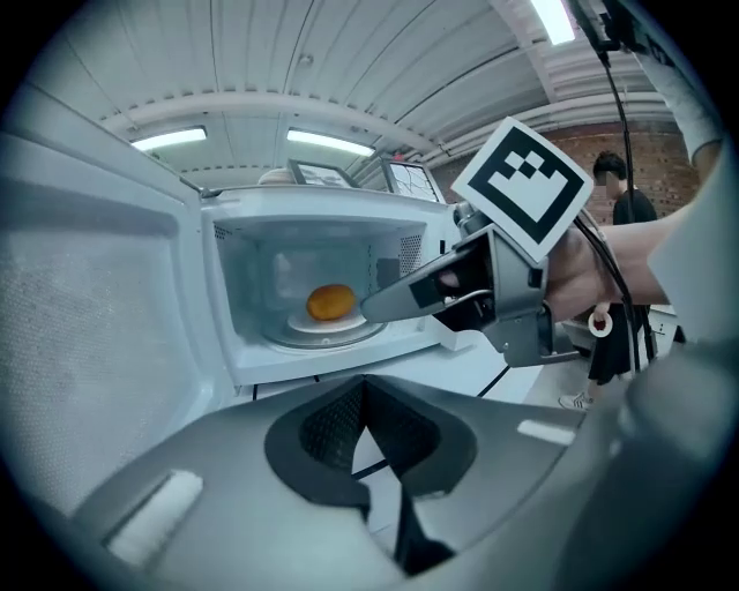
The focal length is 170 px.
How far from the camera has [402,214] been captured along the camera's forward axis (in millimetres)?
232

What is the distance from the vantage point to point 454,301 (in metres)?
0.120

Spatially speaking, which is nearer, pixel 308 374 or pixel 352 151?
pixel 308 374

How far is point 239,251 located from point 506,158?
0.350 meters

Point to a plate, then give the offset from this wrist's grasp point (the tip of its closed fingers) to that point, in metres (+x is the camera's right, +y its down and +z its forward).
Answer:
(337, 329), offset (-0.059, 0.006, 0.178)

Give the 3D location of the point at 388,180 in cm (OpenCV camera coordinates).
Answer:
(4.2, -23.2, 31.8)

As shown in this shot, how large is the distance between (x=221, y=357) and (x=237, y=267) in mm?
158

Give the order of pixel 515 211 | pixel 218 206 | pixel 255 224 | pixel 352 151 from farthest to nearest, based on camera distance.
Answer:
pixel 352 151, pixel 255 224, pixel 218 206, pixel 515 211

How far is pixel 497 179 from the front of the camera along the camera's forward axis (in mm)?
70

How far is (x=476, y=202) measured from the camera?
0.257 ft

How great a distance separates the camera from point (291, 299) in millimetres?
444

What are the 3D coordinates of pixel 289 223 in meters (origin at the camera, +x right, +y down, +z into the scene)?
(-0.105, -0.095, 0.212)

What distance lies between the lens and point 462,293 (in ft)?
0.384

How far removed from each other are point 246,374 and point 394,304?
209mm

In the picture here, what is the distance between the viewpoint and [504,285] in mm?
79

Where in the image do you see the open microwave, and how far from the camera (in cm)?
(303,208), 18.2 cm

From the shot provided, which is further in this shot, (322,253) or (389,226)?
(322,253)

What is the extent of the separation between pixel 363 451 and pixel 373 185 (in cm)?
433.7

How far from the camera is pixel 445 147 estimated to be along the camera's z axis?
1.960m
